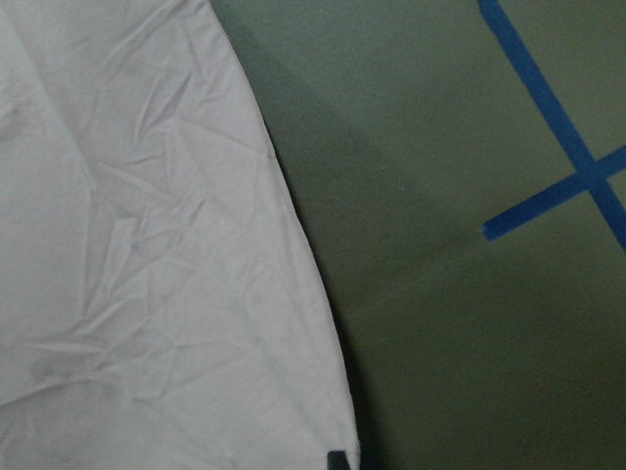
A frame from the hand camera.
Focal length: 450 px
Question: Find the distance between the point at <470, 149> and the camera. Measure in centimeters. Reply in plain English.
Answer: From the lens, the point at <470, 149> is about 24.0 cm away.

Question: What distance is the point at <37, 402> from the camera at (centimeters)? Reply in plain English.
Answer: The camera is separated from the point at <37, 402> by 27.5 cm.

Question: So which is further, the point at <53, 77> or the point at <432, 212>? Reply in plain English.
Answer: Ranking the point at <53, 77> and the point at <432, 212> by depth, the farther comes out as the point at <53, 77>.

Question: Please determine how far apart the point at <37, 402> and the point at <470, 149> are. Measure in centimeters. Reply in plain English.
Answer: The point at <37, 402> and the point at <470, 149> sit about 29.4 cm from each other.

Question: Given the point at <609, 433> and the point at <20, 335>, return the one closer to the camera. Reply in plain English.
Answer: Measured from the camera, the closer of the point at <609, 433> and the point at <20, 335> is the point at <609, 433>.

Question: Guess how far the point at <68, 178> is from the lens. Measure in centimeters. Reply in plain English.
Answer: Seen from the camera, the point at <68, 178> lies at a depth of 27.7 cm.

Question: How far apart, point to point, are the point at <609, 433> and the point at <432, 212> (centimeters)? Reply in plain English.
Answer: The actual distance between the point at <609, 433> and the point at <432, 212> is close to 14.1 cm.

